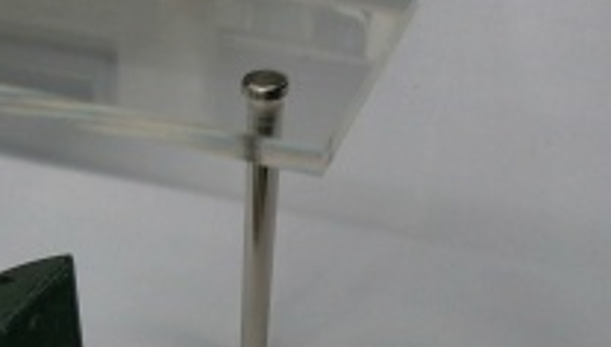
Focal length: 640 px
depth excess of the point at (494, 39) over the thin metal legs at pixel (259, 245) - 113 mm
